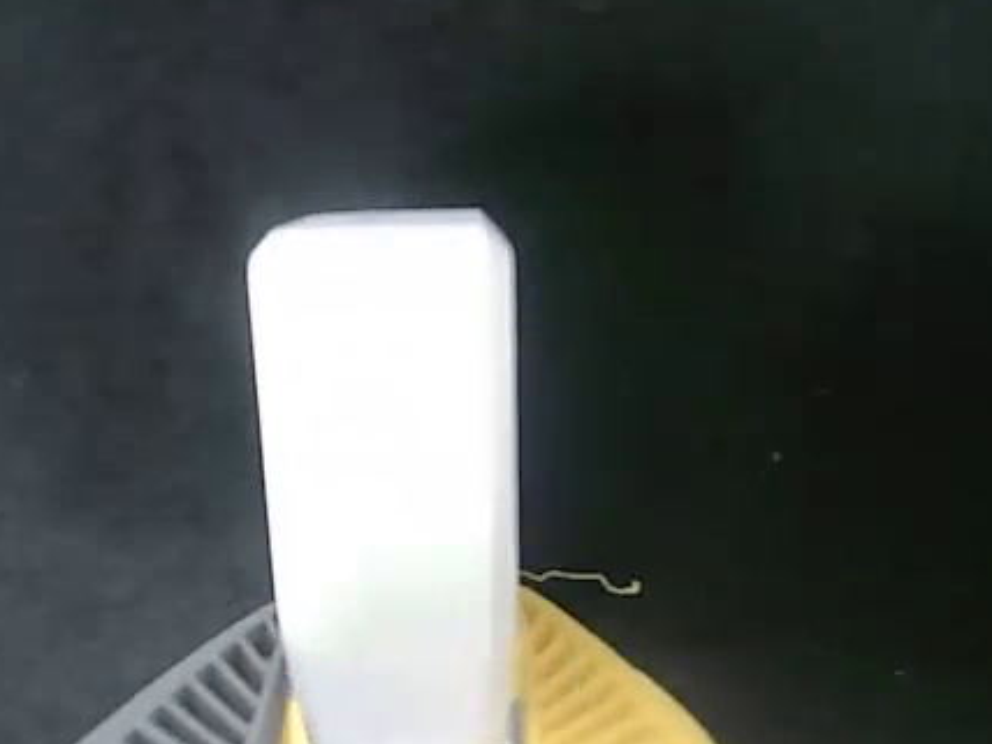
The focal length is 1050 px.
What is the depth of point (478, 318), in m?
0.10
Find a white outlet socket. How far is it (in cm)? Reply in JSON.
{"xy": [388, 497], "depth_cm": 10.0}
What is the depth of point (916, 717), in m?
0.14
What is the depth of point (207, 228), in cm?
13.1
